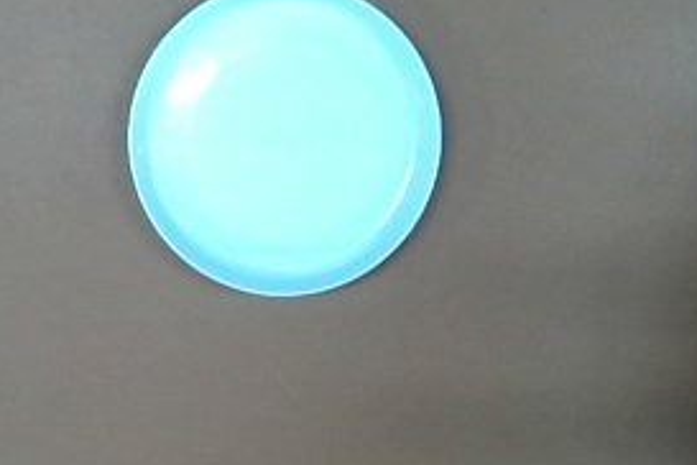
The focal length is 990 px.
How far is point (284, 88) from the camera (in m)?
0.590
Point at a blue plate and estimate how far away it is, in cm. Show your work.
Location: (282, 131)
Endpoints: (128, 137), (440, 137)
Size in pixels = 440 - 128 = 312 px
Actual size: about 18.5 cm
Depth = focal length * actual size / size in pixels = 990 * 18.5 / 312 = 58.7 cm
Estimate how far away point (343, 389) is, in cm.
62.9
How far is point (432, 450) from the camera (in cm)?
63.3
